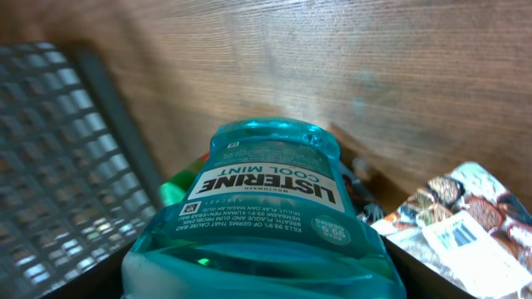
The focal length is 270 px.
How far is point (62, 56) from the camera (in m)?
0.365
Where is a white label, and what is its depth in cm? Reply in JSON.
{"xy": [270, 178], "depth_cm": 8.5}
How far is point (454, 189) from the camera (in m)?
0.154
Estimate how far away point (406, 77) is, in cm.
16.4
